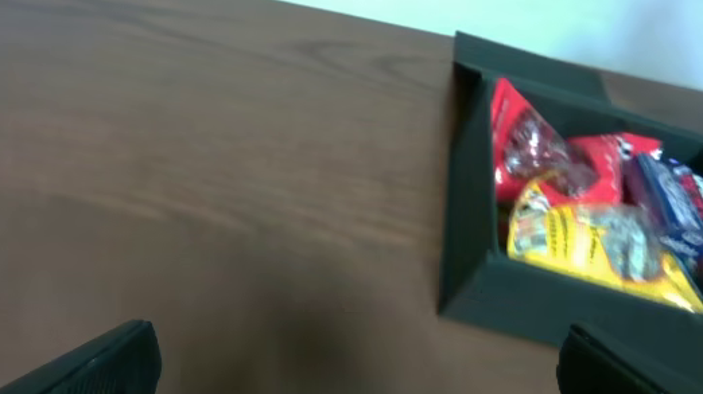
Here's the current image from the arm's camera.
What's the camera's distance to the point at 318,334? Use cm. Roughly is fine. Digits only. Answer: 27
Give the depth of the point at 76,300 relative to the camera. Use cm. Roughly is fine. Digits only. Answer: 25
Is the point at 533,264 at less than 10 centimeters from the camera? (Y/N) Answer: N
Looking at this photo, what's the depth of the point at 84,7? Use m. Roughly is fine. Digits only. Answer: 0.44
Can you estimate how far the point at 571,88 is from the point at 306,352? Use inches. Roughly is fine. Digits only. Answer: 18
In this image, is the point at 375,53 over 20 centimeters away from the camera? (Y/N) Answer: Y
